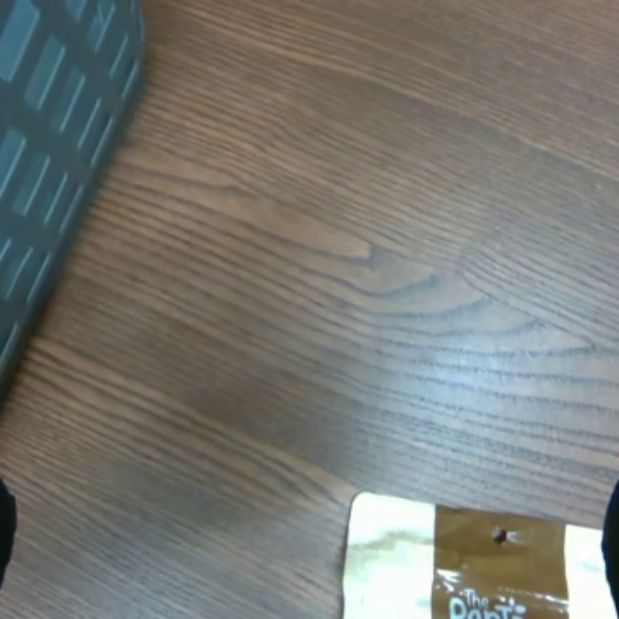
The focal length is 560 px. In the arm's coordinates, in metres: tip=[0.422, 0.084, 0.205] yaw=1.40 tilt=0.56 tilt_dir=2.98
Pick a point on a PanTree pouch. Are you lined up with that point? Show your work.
PanTree pouch: at (442, 561)
Going straight down, the gripper lands at: (300, 413)
Gap right in the picture ≈ 0.072 m
Gap up in the picture ≈ -0.072 m
Picture right, in the arm's axes = (cos(yaw), sin(yaw)) = (cos(1.40), sin(1.40)) = (0.170, 0.985)
Picture up, in the arm's axes = (-sin(yaw), cos(yaw)) = (-0.985, 0.170)
Move = gap right × picture right + gap up × picture up = 0.072 × (0.170, 0.985) + (-0.072) × (-0.985, 0.170) = (0.083, 0.059) m
Target = tip + move = (0.422, 0.084) + (0.083, 0.059) = (0.505, 0.143) m
Length of the move = √(0.083² + 0.059²) = 0.102 m
Lined up (within 0.02 m)? 0.102 ≥ 0.02, so no
